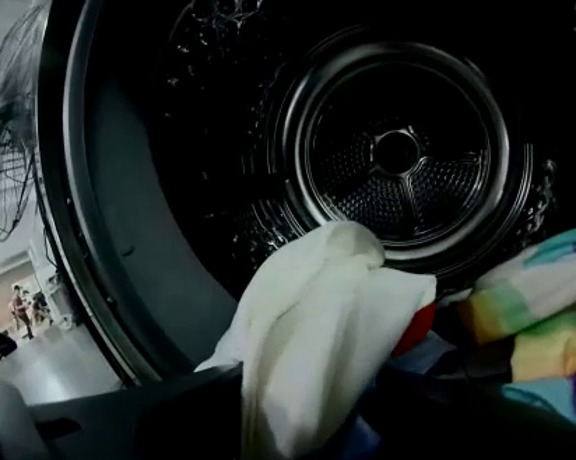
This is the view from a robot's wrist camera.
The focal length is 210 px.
As the crow flies, the surface at (488, 202) to the surface at (332, 169) is 353 millimeters.
The direct distance between the surface at (375, 183) and the metal drum located at (397, 151) works out to 86 millimeters.
The metal drum located at (397, 151) sits 425 millimeters from the camera.
The estimated distance from the surface at (481, 262) to the surface at (484, 241) is 47 millimeters.
Measured point to point, the surface at (443, 241) and the surface at (383, 134) are 271 millimeters apart.
